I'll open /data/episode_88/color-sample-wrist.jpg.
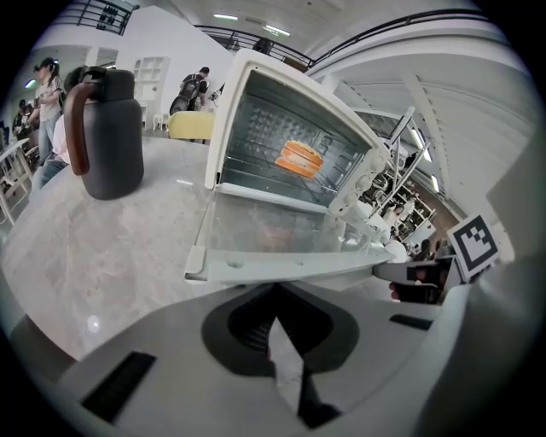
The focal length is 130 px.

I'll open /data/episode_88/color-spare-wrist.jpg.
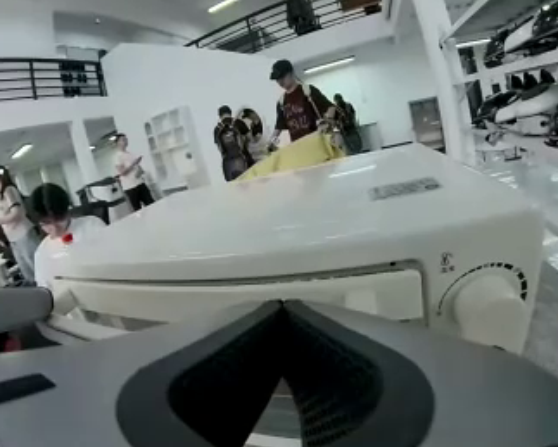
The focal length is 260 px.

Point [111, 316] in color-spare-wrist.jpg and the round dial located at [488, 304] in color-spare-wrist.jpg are 27.3 centimeters apart.
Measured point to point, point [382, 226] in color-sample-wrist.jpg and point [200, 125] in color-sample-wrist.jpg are 288.3 centimeters apart.
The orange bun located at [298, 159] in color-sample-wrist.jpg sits 29.3 centimeters from the camera.
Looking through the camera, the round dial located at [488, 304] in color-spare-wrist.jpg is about 11.4 centimeters away.
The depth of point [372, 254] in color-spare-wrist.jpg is 13.0 centimeters.
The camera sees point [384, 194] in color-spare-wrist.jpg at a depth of 17.7 centimeters.
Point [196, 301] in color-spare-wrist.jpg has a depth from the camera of 17.0 centimeters.
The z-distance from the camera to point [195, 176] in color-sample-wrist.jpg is 29.0 centimeters.
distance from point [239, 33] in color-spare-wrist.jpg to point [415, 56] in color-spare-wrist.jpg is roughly 374.7 centimeters
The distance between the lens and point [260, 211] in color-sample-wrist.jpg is 29.0 centimeters.
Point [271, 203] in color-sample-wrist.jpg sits 33.1 centimeters from the camera.
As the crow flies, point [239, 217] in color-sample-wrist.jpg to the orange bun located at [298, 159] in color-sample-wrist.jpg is 19.5 centimeters.
